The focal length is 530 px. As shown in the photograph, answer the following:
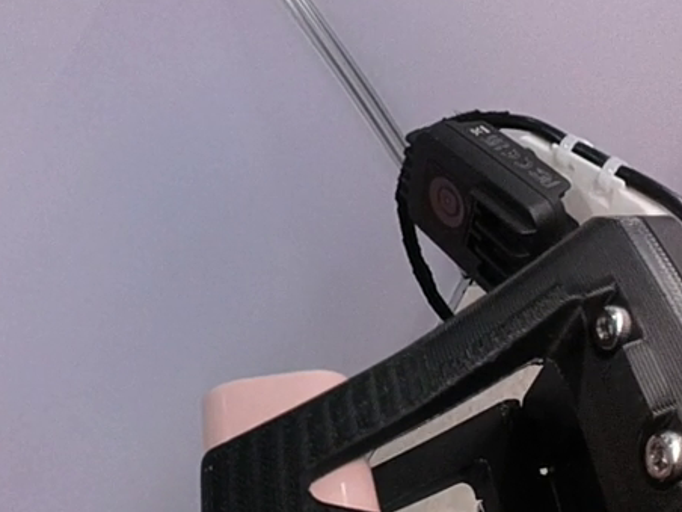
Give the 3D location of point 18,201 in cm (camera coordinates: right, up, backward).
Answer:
(-37.2, 6.9, -54.0)

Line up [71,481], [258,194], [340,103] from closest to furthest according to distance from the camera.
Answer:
[71,481]
[258,194]
[340,103]

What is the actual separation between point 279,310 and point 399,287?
0.26 m

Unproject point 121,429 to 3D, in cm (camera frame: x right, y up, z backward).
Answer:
(-26.7, -21.1, -58.9)

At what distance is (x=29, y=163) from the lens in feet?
1.81

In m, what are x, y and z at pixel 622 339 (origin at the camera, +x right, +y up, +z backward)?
(0.041, -0.011, -0.070)

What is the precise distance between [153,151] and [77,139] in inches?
4.10

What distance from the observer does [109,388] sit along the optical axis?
0.59 m

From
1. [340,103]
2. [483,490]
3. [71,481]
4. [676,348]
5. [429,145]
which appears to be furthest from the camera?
[340,103]

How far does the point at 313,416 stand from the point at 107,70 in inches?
27.13

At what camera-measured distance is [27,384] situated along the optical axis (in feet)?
1.71

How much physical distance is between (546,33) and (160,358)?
68.9cm

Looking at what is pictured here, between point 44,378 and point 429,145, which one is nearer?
point 429,145

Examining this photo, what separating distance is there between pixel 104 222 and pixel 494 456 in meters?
0.60

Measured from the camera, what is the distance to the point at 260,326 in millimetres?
742

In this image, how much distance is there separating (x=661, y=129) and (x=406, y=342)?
0.56 meters

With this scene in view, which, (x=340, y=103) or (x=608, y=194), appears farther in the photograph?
(x=340, y=103)

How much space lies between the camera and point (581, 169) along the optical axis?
0.427 feet

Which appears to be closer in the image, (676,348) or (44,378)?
(676,348)

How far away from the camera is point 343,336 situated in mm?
843

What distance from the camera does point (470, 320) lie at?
77 mm

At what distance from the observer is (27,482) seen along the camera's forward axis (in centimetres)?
49.9

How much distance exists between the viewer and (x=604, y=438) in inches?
2.76
